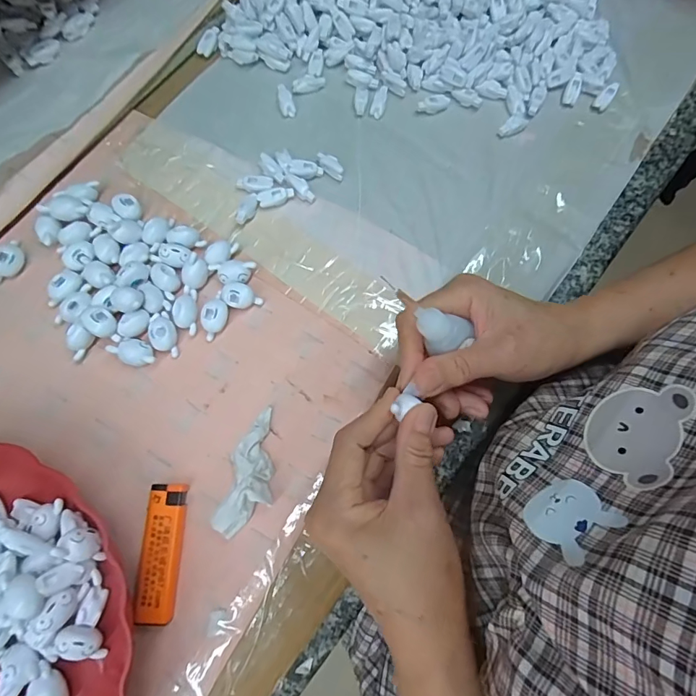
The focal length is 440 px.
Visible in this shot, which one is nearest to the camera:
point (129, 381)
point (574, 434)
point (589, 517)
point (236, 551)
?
point (589, 517)

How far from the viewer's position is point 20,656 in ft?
0.810

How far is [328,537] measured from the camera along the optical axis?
214 mm

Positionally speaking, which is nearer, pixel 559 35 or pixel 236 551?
pixel 236 551

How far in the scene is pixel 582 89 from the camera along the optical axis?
15.33 inches

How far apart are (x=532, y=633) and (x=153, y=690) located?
22.7 centimetres

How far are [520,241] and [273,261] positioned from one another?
0.197m

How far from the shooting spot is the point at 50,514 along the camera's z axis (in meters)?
0.271

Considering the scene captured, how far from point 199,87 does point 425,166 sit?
0.211 meters

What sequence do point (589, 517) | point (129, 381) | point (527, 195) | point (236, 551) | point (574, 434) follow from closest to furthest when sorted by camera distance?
point (589, 517) < point (574, 434) < point (236, 551) < point (129, 381) < point (527, 195)

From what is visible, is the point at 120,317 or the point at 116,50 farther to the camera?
the point at 116,50

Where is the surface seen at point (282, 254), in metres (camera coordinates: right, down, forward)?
(-0.051, -0.073, 0.343)

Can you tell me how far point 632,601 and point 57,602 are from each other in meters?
0.286

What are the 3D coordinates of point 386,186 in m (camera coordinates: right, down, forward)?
(0.031, -0.133, 0.361)

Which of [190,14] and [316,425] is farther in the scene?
[190,14]

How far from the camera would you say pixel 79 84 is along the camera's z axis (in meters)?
0.364

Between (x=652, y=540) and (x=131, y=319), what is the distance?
12.51 inches

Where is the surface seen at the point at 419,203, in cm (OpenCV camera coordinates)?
(5.9, -11.8, 35.9)

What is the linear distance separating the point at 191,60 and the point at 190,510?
1.247 feet

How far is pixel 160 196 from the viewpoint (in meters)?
0.356

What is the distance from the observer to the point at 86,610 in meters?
0.261

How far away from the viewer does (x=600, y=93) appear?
388mm

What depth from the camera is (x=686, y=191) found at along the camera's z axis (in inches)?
22.32
